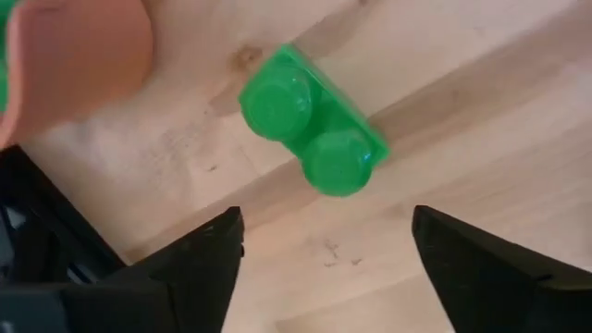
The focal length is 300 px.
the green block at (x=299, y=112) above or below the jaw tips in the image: above
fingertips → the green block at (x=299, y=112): 43 mm
